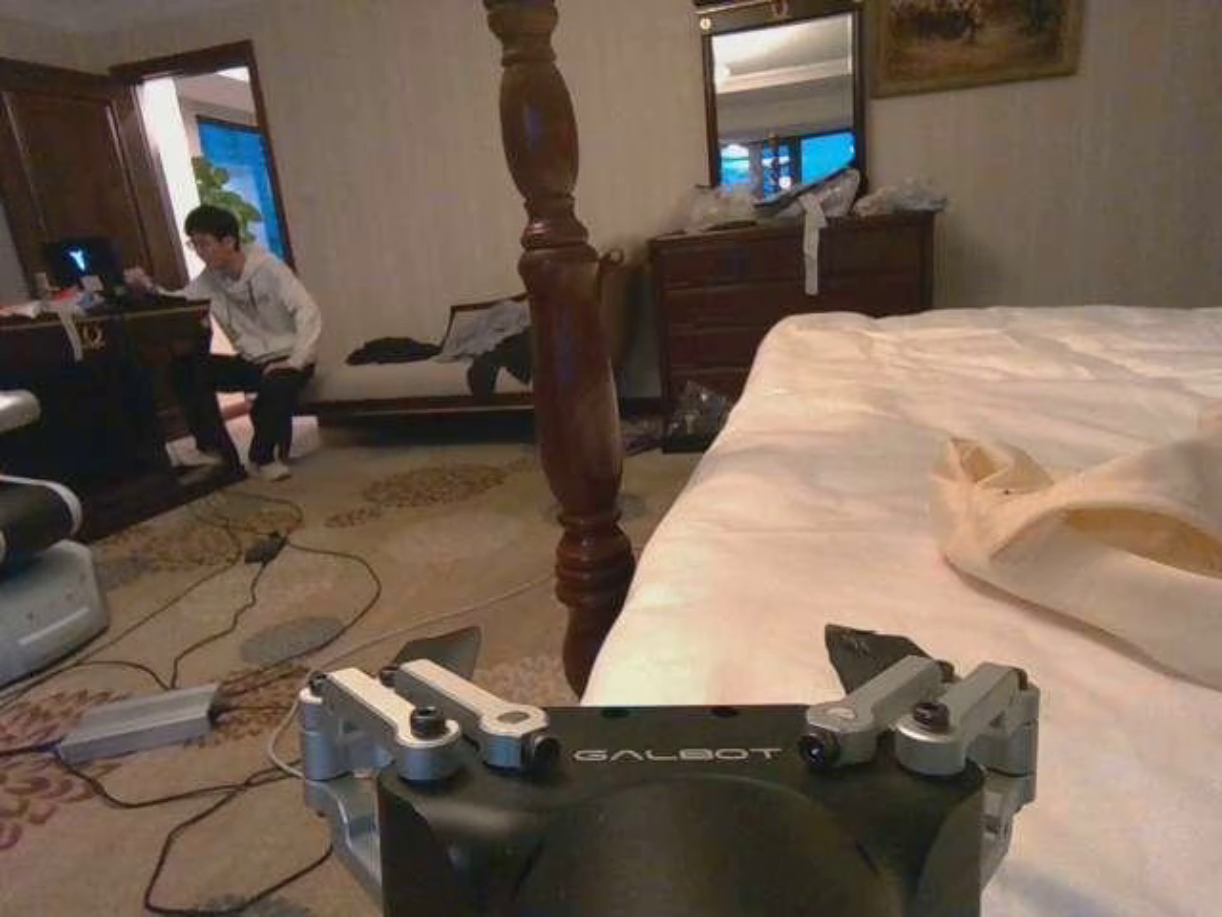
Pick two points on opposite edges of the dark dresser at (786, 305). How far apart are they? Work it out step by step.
Actual size ≈ 115.1 cm
Edge pixels: (659, 321), (931, 287)
Apparent size = √((931 - 659)² + (321 - 287)²) = 274 px
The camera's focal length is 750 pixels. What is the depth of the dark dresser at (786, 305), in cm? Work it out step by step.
Distance from the camera = focal length × actual size / apparent size = 750 × 115.1 / 274 = 315.1 cm
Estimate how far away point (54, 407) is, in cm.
280.0
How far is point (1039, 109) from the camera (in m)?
3.247
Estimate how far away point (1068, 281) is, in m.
3.410
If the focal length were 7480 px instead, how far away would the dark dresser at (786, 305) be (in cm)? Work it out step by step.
Distance from the camera = focal length × actual size / apparent size = 7480 × 115.1 / 274 = 3142.1 cm
